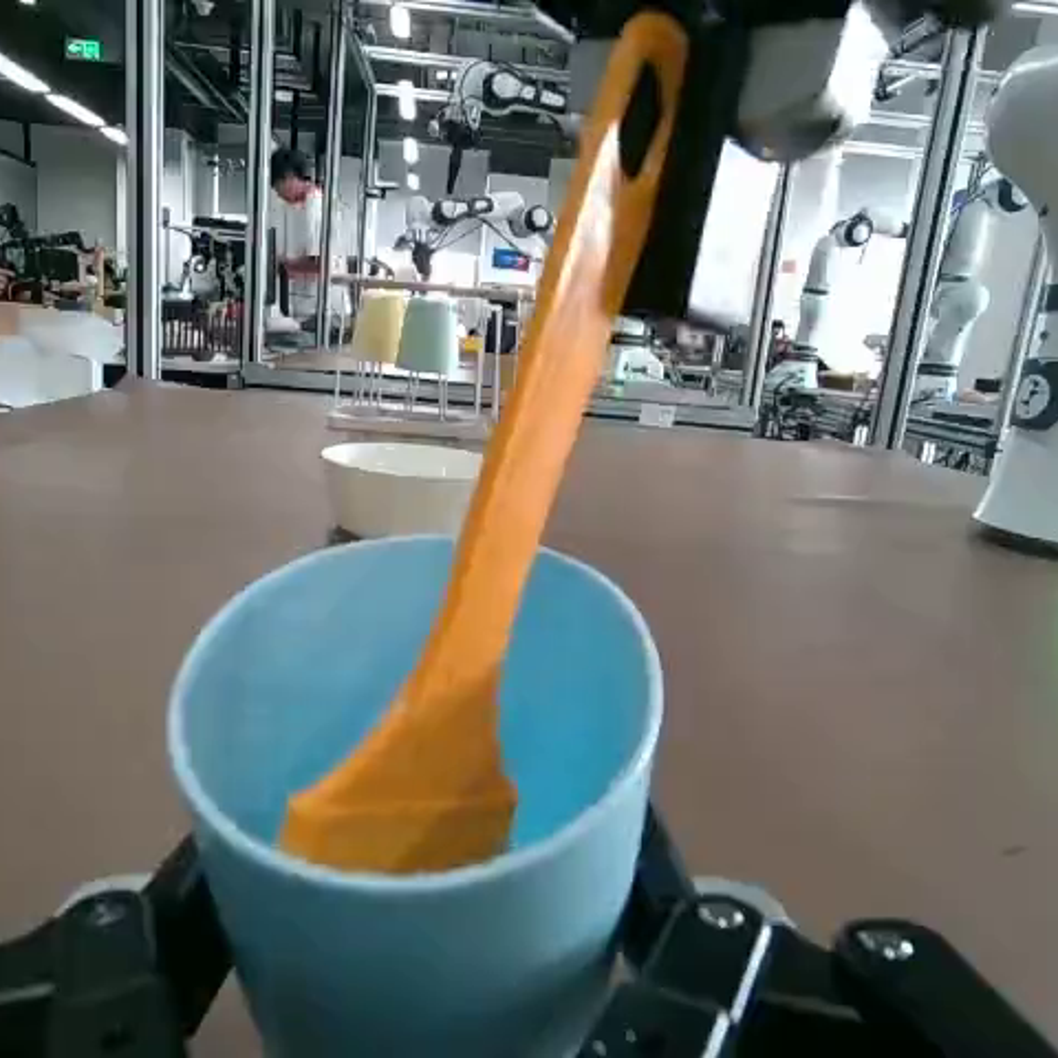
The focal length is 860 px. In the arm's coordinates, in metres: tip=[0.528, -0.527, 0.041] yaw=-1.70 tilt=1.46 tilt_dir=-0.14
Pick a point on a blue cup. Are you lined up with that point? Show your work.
Blue cup: at (486, 959)
Spot straight below the gripper: (441, 818)
Offset right in the image ≈ 0.008 m
Offset up in the image ≈ -0.059 m
Image right, in the arm's axes = (cos(yaw), sin(yaw)) = (cos(-1.70), sin(-1.70)) = (-0.129, -0.992)
Image up, in the arm's axes = (-sin(yaw), cos(yaw)) = (0.992, -0.129)
Move = offset right × image right + offset up × image up = 0.008 × (-0.129, -0.992) + (-0.059) × (0.992, -0.129) = (-0.060, 0.000) m
Goal = tip + move = (0.528, -0.527) + (-0.060, 0.000) = (0.468, -0.527) m
Length of the move = √((-0.060)² + 0.000²) = 0.060 m
Lined up (within 0.02 m)? 0.060 ≥ 0.02, so no
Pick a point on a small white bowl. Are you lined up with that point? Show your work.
Small white bowl: at (391, 490)
Spot straight below the gripper: (441, 818)
Offset right in the image ≈ -0.052 m
Offset up in the image ≈ 0.349 m
Image right, in the arm's axes = (cos(yaw), sin(yaw)) = (cos(-1.70), sin(-1.70)) = (-0.129, -0.992)
Image up, in the arm's axes = (-sin(yaw), cos(yaw)) = (0.992, -0.129)
Move = offset right × image right + offset up × image up = -0.052 × (-0.129, -0.992) + 0.349 × (0.992, -0.129) = (0.353, 0.007) m
Goal = tip + move = (0.528, -0.527) + (0.353, 0.007) = (0.881, -0.520) m
Length of the move = √(0.353² + 0.007²) = 0.353 m
Lined up (within 0.02 m)? 0.353 ≥ 0.02, so no
